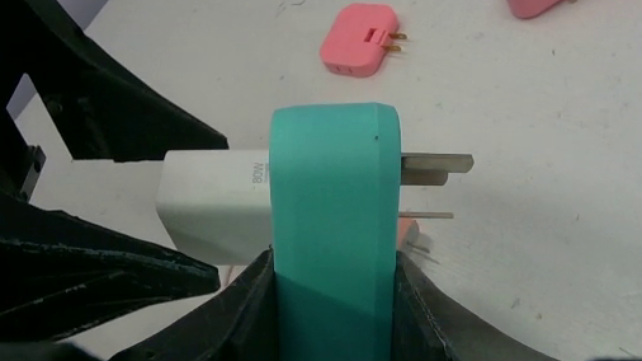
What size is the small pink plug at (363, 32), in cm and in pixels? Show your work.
Physical span ≈ 7.0 cm
Opposite edges: (341, 74), (379, 3)
Span in the image = √((379 − 341)² + (74 − 3)²) = 81 px
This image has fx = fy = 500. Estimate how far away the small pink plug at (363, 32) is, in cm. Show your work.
Distance = focal length × physical span / span in the image = 500 × 7.0 / 81 = 43.2 cm
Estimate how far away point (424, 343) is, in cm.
9.0
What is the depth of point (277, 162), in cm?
11.2
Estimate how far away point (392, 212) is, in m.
0.12
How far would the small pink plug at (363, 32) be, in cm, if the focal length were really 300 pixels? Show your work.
Distance = focal length × physical span / span in the image = 300 × 7.0 / 81 = 25.9 cm
